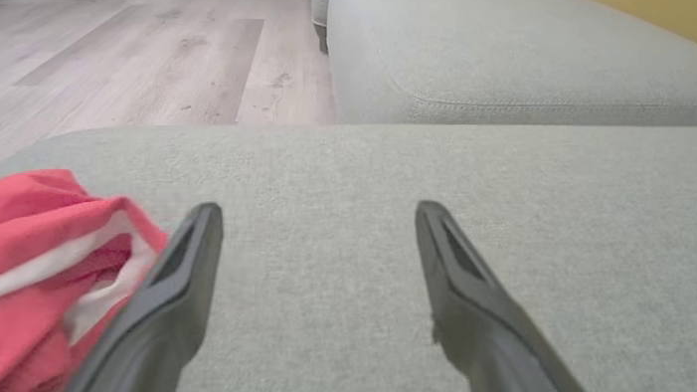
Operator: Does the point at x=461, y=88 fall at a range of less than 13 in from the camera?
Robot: No
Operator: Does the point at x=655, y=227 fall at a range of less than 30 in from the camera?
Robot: Yes
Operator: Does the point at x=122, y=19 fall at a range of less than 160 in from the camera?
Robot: Yes
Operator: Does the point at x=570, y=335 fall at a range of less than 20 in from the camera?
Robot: Yes
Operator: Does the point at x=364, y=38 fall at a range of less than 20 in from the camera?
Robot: No
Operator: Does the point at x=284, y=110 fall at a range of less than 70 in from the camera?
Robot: Yes
